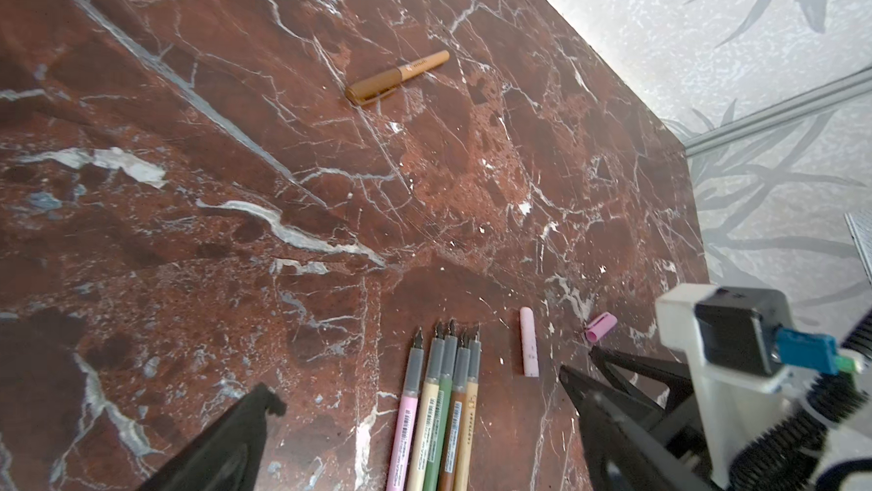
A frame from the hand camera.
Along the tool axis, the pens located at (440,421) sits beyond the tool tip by 93 mm.
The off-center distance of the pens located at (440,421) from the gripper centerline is 15 mm to the right.
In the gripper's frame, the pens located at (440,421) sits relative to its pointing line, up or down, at 140 mm down.
